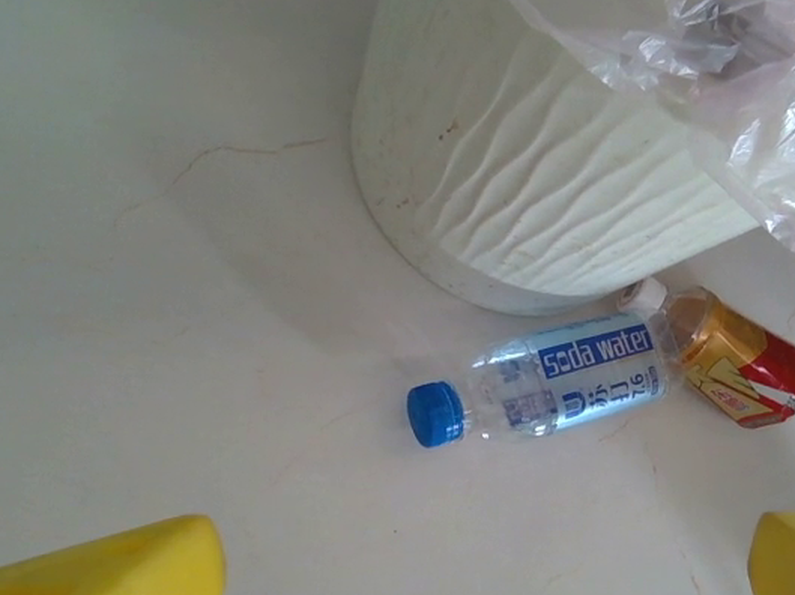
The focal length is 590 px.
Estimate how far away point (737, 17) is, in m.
0.130
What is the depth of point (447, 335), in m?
0.351
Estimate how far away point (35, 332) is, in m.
0.269
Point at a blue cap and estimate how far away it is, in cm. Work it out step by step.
Location: (436, 415)
Opposite edges: (427, 383), (445, 442)
Span in the image = √((445 − 427)² + (442 − 383)²) = 62 px
True span ≈ 3.1 cm
Depth = focal length × true span / span in the image = 590 × 3.1 / 62 = 29.5 cm
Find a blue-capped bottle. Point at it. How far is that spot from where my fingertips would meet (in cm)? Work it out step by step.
Where the fingertips would meet: at (485, 545), depth ≈ 9.4 cm
Blue-capped bottle: at (546, 382), depth ≈ 30.4 cm
Forward = object depth − fingertip depth = 30.4 − 9.4 = 21.0 cm
Right of the fingertips ≈ 3.5 cm
Down from the fingertips ≈ -0.5 cm
Straight-line distance = √(forward² + right² + down²) = √(21.0² + 3.5² + (-0.5)²) = 21.3 cm
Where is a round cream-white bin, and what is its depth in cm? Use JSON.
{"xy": [532, 187], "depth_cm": 23.7}
